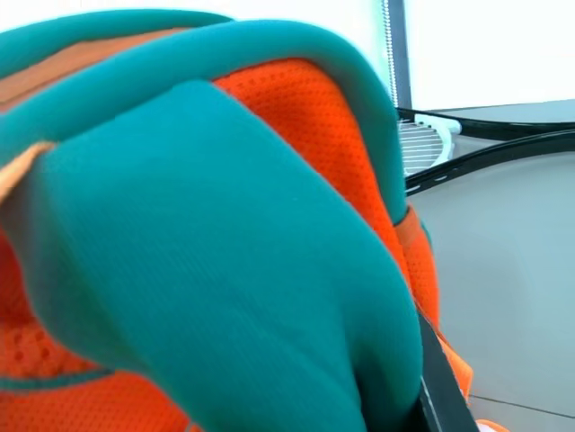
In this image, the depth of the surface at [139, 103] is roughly 6.1 centimeters.
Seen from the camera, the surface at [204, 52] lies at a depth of 6.4 centimeters.
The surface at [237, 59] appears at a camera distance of 6.6 centimeters.
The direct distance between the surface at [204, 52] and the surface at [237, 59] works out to 0.6 centimeters.
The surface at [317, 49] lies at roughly 7.0 centimeters from the camera.
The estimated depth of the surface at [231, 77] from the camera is 6.7 centimeters.
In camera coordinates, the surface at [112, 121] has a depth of 5.8 centimeters.
